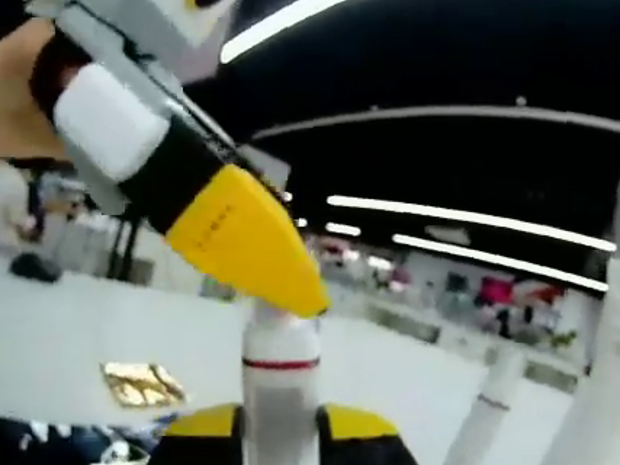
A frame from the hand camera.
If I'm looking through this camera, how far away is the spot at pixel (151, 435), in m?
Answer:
The spot at pixel (151, 435) sits about 0.148 metres away.
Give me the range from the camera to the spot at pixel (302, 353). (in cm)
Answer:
The camera is 10.2 centimetres from the spot at pixel (302, 353).
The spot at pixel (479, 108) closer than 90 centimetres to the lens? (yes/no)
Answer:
no
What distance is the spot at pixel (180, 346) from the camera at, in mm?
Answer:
332 millimetres from the camera.
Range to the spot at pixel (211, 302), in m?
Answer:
Depth: 0.636 metres.
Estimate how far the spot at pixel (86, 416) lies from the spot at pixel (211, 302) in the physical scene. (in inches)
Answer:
It's about 19.9 inches.
